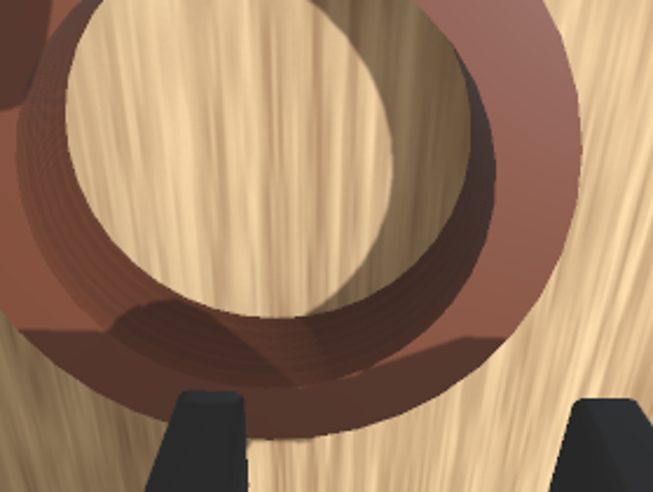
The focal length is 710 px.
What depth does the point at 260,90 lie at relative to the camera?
5.13 inches

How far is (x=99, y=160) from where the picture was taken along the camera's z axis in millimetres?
137

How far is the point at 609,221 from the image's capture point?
142 millimetres

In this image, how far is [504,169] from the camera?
11.1 cm

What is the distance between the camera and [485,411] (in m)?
0.165

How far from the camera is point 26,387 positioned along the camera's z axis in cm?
16.3

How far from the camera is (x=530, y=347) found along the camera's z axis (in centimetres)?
15.6
